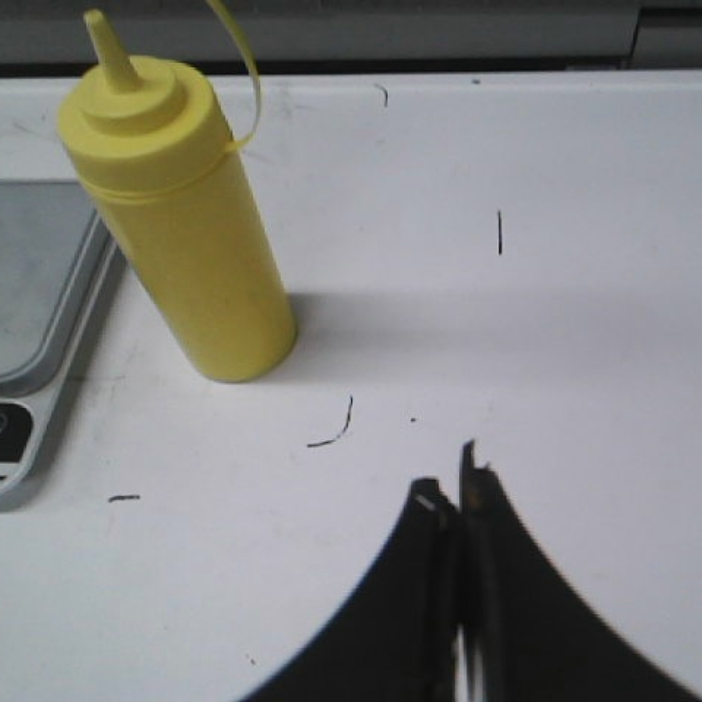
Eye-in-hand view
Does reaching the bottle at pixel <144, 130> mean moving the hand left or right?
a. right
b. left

b.

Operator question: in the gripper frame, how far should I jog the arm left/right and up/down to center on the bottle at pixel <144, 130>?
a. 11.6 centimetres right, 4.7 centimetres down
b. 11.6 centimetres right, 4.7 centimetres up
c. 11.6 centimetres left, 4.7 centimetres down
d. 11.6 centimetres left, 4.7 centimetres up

d.

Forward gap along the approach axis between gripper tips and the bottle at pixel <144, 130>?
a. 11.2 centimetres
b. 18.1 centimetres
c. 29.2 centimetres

b.

